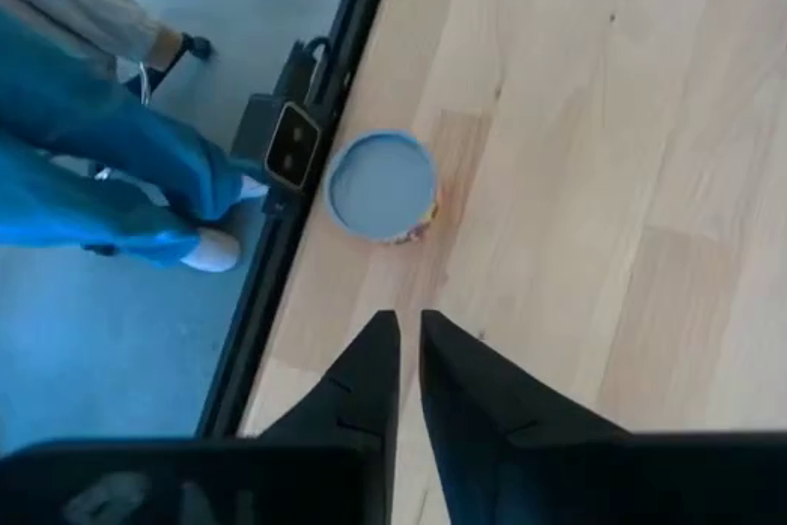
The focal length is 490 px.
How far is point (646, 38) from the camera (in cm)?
27.2
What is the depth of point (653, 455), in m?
0.04
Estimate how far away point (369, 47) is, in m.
0.33
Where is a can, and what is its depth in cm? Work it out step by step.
Location: (381, 185)
Edges: (324, 187), (437, 187)
Span in the image = 437 − 324 = 113 px
Real span ≈ 6.4 cm
Depth = focal length × real span / span in the image = 490 × 6.4 / 113 = 27.8 cm
